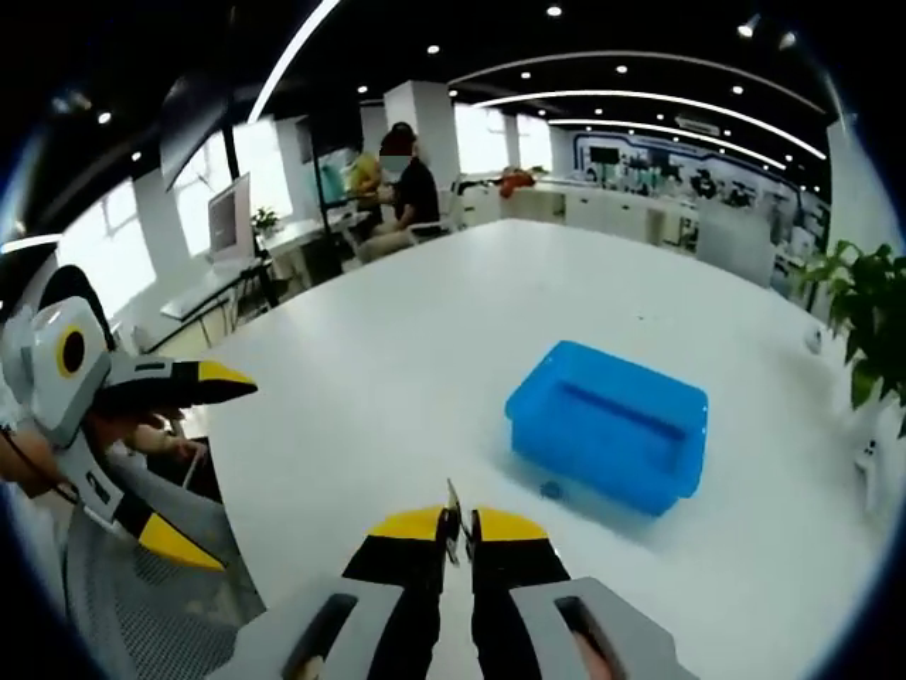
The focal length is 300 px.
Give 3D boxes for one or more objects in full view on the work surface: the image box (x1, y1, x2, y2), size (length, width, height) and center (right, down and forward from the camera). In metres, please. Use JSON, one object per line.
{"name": "blue plastic bin", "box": [505, 341, 708, 516], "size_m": [0.177, 0.124, 0.051], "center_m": [0.144, 0.073, 0.231]}

